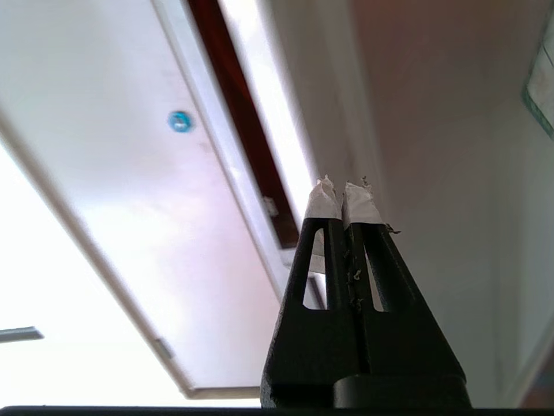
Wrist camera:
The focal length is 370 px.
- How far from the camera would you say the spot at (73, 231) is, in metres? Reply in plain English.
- The camera sees the spot at (73, 231) at a depth of 1.150 m.
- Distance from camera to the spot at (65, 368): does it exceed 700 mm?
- yes
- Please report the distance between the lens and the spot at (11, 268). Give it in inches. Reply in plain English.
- The range from the camera to the spot at (11, 268) is 49.3 in.
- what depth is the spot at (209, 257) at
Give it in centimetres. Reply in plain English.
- The spot at (209, 257) lies at roughly 109.4 cm from the camera.
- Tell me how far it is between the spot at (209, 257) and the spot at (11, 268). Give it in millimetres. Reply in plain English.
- The estimated distance from the spot at (11, 268) to the spot at (209, 257) is 677 mm.
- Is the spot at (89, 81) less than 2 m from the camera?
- yes
